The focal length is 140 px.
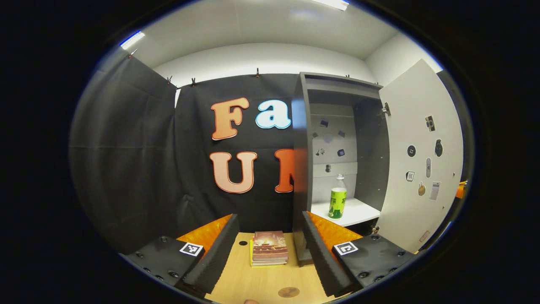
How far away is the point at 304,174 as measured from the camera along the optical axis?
0.454 metres

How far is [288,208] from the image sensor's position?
2.774 feet

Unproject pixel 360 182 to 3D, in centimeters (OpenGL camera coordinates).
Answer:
(51.8, -18.7, -62.9)

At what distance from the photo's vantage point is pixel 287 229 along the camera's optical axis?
84.1 cm

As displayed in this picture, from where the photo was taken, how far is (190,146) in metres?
0.889

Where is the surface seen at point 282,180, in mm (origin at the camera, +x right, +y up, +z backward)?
(82, -201, -849)

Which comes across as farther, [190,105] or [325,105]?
[190,105]

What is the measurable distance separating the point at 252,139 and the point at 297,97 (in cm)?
46.4

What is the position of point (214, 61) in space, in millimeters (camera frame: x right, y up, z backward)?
(-562, 1084, -998)

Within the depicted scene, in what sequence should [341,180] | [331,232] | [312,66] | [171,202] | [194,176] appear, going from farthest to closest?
[312,66]
[194,176]
[171,202]
[341,180]
[331,232]

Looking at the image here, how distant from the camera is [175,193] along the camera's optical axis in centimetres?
73.5

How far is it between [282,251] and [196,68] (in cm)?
184.6

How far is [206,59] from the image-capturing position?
1018mm

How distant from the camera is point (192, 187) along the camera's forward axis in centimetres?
85.8

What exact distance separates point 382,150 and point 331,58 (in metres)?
1.408

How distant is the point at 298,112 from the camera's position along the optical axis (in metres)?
0.531

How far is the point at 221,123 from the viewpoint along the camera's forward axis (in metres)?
0.893

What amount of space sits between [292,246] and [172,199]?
851 millimetres

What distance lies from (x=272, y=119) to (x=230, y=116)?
0.962ft

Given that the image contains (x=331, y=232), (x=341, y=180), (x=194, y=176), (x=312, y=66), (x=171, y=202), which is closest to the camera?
(x=331, y=232)

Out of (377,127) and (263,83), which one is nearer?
(377,127)

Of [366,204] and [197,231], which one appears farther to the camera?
[366,204]

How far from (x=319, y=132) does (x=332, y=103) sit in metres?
0.222
